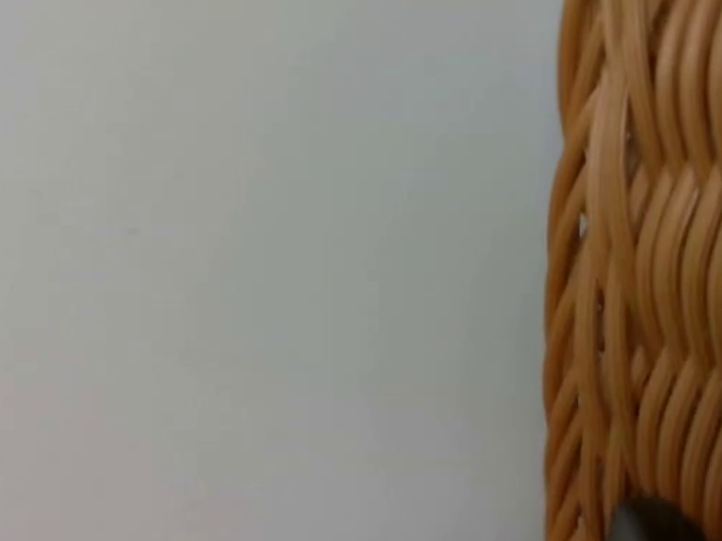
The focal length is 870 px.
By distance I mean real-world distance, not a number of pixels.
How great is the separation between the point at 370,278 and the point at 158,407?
0.06m

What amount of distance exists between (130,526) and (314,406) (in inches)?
2.10

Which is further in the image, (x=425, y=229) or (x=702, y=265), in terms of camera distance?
(x=425, y=229)

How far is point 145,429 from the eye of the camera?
210 millimetres

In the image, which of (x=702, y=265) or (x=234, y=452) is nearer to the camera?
(x=702, y=265)

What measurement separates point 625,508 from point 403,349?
129 millimetres

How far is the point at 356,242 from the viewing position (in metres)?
0.23

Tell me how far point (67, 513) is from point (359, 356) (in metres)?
0.08

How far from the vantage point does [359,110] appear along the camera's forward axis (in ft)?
0.75

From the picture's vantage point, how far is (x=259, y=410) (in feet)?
0.73

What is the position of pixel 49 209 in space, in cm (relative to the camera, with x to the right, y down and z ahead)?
(-6.9, -1.3, 19.7)

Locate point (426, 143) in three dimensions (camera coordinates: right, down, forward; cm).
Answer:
(1.8, -3.4, 23.5)

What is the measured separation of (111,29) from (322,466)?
0.390ft

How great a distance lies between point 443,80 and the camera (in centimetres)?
23.5

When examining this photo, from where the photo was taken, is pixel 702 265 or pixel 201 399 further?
pixel 201 399

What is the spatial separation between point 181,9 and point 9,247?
6.6cm

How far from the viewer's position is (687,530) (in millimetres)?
101

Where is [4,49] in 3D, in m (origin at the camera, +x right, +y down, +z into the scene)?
(-0.075, -0.047, 0.191)

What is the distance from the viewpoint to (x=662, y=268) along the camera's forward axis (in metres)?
0.12

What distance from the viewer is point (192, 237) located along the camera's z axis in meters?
0.21

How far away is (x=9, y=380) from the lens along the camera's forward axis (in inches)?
7.70
